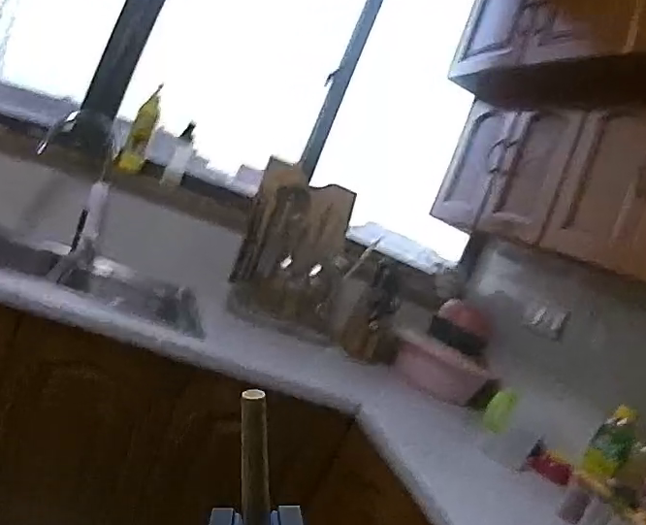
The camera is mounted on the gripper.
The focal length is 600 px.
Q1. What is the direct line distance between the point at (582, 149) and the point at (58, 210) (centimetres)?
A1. Straight line: 133.2 centimetres.

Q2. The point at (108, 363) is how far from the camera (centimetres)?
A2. Looks like 108.4 centimetres.

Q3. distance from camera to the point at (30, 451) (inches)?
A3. The camera is 41.9 inches from the point at (30, 451).

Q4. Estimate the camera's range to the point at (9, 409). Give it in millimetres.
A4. Its depth is about 1040 millimetres.

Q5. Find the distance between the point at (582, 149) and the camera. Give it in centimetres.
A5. 127.4 centimetres, roughly.

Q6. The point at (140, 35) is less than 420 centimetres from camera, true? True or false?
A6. true

